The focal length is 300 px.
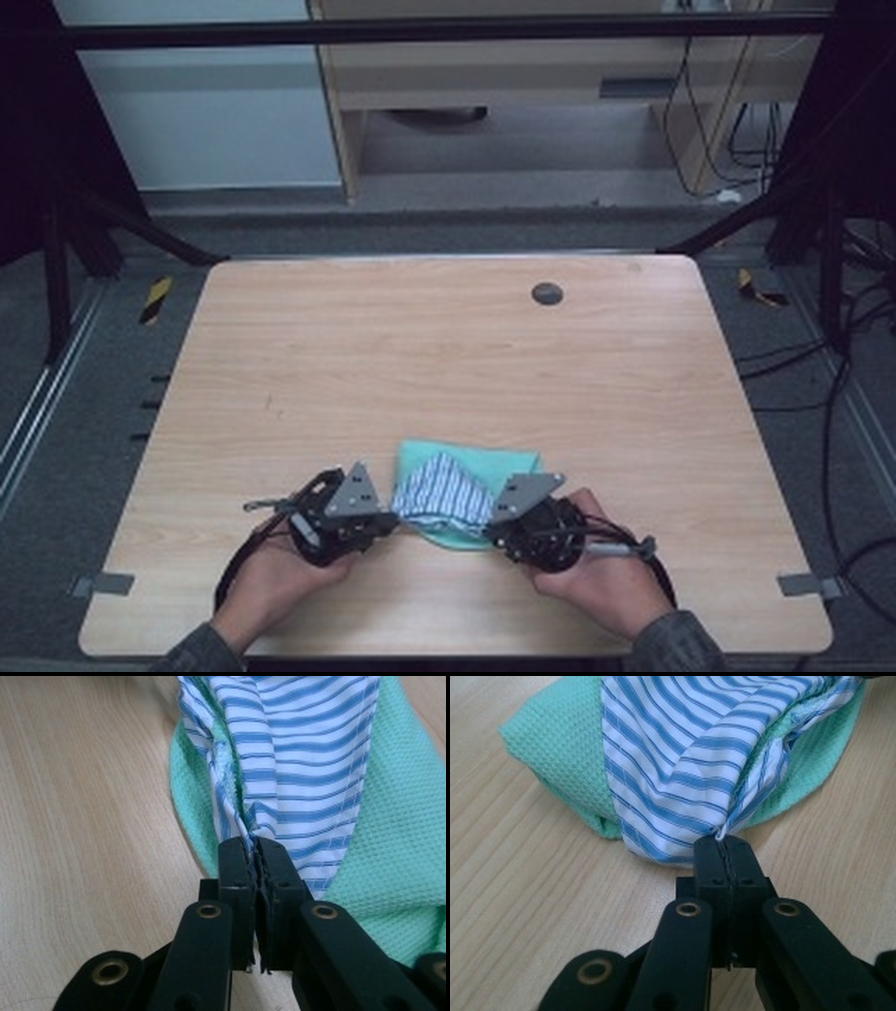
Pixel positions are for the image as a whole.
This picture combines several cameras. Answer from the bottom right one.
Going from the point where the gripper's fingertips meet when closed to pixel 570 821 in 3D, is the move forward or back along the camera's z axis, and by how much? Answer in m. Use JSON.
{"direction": "forward", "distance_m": 0.030}

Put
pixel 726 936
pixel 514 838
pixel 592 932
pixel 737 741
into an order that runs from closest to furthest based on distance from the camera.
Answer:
pixel 726 936
pixel 737 741
pixel 592 932
pixel 514 838

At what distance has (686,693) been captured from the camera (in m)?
0.136

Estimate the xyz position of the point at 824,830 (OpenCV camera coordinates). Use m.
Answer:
(0.065, -0.006, 0.127)

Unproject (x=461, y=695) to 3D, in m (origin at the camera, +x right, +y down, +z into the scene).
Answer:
(-0.125, -0.088, 0.185)

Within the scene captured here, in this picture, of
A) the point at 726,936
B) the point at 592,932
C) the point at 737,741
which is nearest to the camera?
the point at 726,936

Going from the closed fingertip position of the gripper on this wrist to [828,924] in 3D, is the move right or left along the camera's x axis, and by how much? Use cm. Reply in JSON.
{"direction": "right", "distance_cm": 4.5}

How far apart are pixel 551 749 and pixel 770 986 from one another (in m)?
0.118

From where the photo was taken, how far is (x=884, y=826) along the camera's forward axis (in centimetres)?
12.5

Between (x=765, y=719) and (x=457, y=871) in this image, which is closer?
(x=765, y=719)

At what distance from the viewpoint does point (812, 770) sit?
0.444ft

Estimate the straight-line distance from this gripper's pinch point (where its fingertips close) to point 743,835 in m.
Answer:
0.026

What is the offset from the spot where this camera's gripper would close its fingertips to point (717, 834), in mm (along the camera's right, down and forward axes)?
(0, -11, -13)

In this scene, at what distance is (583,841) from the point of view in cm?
13.8

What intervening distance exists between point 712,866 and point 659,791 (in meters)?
0.042

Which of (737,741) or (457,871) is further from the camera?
(457,871)

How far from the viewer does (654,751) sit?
0.394ft

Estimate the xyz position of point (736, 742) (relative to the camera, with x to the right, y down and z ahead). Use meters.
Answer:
(0.021, -0.034, 0.100)

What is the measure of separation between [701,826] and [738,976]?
57mm

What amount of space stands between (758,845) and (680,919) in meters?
0.071

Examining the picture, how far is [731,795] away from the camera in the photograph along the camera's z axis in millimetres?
99

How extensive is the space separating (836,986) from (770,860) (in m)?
0.079

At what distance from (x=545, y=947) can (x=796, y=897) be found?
102mm

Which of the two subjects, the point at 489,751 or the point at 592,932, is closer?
the point at 592,932

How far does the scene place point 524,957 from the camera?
0.121 metres

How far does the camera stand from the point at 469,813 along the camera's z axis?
5.93 inches

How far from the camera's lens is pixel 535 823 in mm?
145
